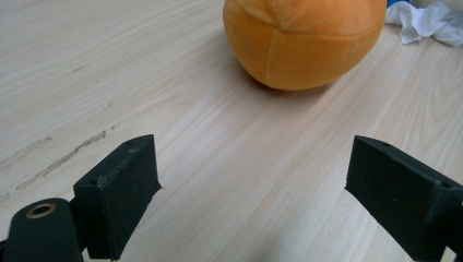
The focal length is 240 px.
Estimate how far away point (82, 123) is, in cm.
18.1
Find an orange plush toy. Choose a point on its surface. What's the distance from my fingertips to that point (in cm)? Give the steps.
Where the fingertips would meet: at (251, 146), depth ≈ 11.4 cm
Orange plush toy: at (300, 42), depth ≈ 15.1 cm
Ahead = object depth - fingertip depth = 15.1 - 11.4 = 3.7 cm
Right of the fingertips ≈ 3.5 cm
Down from the fingertips ≈ -6.5 cm
Straight-line distance = sqrt(ahead^2 + right^2 + down^2) = sqrt(3.7^2 + 3.5^2 + (-6.5)^2) = 8.3 cm
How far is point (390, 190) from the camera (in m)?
0.077
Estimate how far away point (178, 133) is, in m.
0.182
